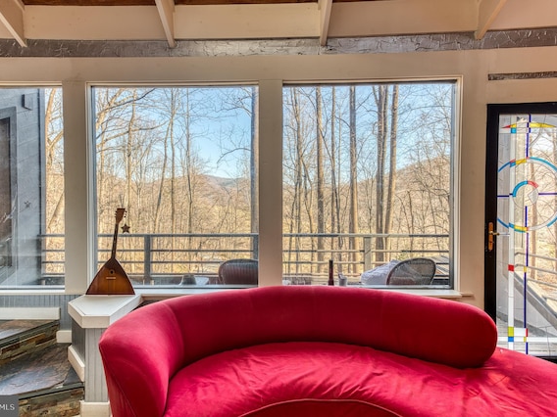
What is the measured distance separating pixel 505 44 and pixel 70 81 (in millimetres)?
3249

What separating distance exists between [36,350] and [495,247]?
3.47 meters

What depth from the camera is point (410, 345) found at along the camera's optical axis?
1724 mm

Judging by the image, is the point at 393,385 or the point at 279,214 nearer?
the point at 393,385

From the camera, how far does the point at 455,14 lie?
217cm

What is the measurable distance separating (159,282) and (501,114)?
9.62ft

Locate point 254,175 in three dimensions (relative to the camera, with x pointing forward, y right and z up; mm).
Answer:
(2286, -196, 261)

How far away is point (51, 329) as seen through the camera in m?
2.10

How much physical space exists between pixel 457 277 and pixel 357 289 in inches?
35.1

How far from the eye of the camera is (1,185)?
7.27 feet

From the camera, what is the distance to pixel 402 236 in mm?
2341

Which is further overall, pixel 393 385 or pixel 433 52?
pixel 433 52

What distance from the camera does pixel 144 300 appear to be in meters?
2.17

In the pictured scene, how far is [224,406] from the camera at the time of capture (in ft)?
4.08

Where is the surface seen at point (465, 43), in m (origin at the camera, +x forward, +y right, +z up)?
(2.20, 1.38, 1.22)

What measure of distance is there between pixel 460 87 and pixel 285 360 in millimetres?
2272

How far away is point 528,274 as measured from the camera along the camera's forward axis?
227cm

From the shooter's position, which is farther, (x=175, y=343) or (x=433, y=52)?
(x=433, y=52)

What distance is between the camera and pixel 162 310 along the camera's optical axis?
163 cm

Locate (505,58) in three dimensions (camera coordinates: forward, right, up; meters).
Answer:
(2.19, 1.65, 1.10)

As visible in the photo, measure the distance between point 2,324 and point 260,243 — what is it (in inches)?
79.9
